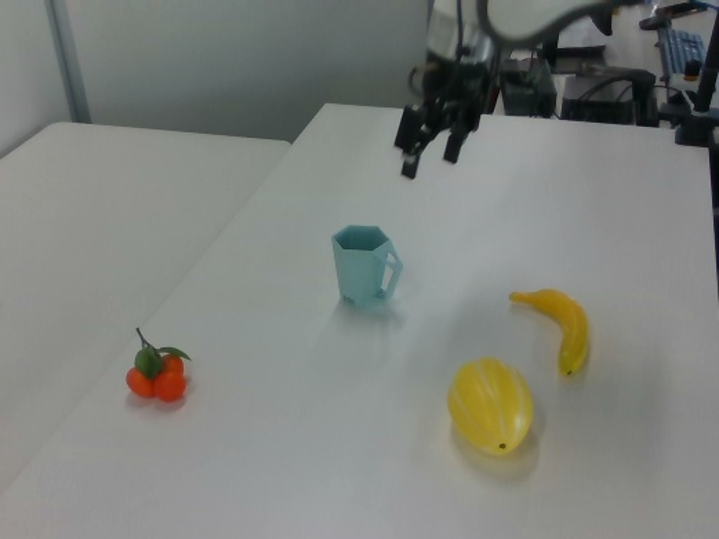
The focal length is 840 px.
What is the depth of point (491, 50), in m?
1.039
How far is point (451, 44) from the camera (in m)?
1.025
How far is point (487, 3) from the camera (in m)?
0.900
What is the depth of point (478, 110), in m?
1.153
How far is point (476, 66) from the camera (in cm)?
105.5
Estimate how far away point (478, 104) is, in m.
1.144
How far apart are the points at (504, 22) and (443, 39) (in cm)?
14.1
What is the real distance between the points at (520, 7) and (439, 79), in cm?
19.1
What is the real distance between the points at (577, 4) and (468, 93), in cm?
21.7
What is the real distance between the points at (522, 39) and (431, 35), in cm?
16.9
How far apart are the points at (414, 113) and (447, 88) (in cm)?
5.1
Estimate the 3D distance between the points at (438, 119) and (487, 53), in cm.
10.3
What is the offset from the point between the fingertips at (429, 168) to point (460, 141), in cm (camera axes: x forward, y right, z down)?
-0.2, 4.2, -3.8
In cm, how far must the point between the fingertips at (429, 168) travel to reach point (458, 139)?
5.7
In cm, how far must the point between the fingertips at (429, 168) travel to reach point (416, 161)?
5.7
